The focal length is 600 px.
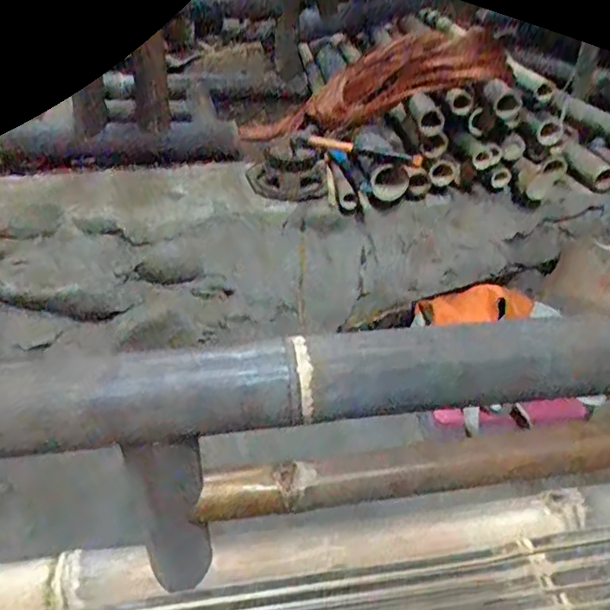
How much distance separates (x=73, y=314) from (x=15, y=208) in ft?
0.67

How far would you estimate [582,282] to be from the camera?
3.885 feet

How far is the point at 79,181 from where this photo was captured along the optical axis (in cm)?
103.0

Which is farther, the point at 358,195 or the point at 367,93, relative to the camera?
the point at 367,93

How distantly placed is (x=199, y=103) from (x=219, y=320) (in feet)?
1.85

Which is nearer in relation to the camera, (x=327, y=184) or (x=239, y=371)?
(x=239, y=371)

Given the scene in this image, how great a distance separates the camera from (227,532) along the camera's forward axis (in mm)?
583

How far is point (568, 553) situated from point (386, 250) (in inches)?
25.94

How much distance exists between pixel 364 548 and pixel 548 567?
0.17 meters

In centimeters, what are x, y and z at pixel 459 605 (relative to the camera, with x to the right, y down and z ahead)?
(13.5, 26.2, 52.3)

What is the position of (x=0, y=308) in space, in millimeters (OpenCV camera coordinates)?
(-519, 7, 1020)

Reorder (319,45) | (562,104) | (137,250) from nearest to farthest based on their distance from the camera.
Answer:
1. (137,250)
2. (562,104)
3. (319,45)

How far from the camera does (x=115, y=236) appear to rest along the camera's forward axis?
1.00m

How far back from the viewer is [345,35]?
1611 millimetres

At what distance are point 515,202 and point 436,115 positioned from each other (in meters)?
0.23

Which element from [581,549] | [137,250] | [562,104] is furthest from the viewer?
[562,104]

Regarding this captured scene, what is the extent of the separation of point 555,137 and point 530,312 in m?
0.33

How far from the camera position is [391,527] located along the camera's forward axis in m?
0.58

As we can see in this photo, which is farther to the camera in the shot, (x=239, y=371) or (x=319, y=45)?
(x=319, y=45)

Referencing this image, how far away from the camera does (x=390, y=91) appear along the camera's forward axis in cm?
116.0

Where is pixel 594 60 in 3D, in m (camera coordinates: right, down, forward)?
(0.553, -0.466, 1.142)

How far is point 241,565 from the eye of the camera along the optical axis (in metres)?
0.55

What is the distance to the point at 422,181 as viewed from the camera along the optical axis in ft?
3.56
